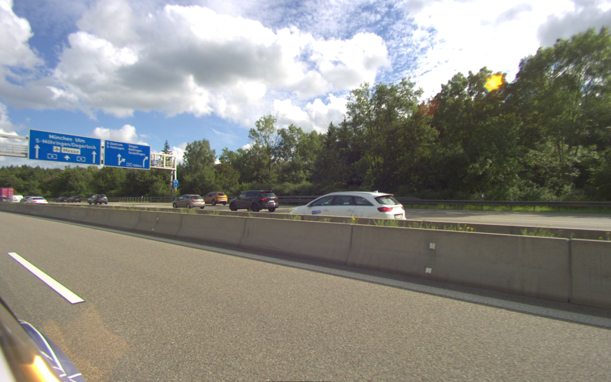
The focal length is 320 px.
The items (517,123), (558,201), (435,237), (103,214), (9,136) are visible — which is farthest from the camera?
(9,136)

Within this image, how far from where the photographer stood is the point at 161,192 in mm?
71288

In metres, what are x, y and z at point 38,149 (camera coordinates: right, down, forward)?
(-36.89, -5.49, 44.63)

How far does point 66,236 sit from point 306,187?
34.1 metres

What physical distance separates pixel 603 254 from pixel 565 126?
27.4m

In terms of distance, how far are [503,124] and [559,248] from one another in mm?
28897

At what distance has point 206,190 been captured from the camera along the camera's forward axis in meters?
58.7

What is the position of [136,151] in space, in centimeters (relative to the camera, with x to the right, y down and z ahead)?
(-2849, -643, 5502)

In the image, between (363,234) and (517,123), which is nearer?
(363,234)

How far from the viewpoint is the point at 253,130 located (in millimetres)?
58192

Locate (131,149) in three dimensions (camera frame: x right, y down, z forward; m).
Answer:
(-29.03, -6.77, 54.37)

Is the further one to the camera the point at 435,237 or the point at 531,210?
the point at 531,210

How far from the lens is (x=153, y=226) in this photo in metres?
12.4

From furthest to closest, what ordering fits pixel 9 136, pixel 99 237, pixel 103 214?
pixel 9 136 > pixel 103 214 > pixel 99 237

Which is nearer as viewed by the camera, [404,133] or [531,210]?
[531,210]

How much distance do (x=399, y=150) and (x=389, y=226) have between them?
3288 centimetres

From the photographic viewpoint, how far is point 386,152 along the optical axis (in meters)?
39.2

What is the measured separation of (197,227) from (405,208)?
656cm

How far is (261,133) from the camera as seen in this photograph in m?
54.8

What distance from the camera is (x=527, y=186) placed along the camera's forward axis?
28009mm

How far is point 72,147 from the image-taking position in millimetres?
47724

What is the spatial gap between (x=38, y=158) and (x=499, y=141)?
56.4 meters

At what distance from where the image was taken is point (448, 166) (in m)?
31.4
